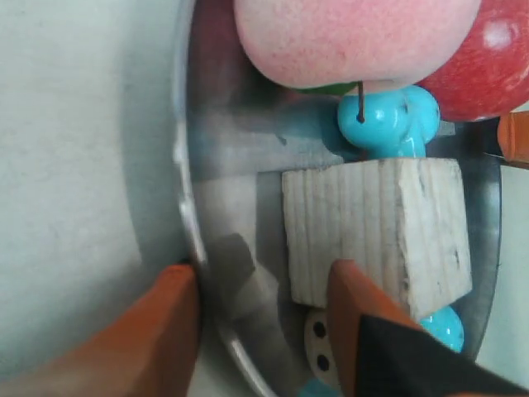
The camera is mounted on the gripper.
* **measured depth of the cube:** 12.3 centimetres.
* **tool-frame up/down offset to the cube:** Up by 1.4 centimetres.
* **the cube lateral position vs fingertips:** Right by 3.4 centimetres.
